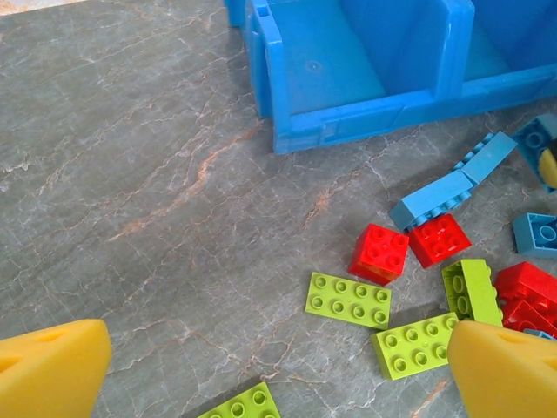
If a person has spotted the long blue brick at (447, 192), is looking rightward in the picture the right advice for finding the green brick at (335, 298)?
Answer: no
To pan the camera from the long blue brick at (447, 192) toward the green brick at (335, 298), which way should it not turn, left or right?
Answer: right
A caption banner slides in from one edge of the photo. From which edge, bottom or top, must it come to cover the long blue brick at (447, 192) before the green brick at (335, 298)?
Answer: top
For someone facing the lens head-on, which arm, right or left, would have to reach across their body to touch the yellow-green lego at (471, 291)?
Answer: right
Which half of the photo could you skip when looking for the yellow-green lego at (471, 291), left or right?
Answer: left
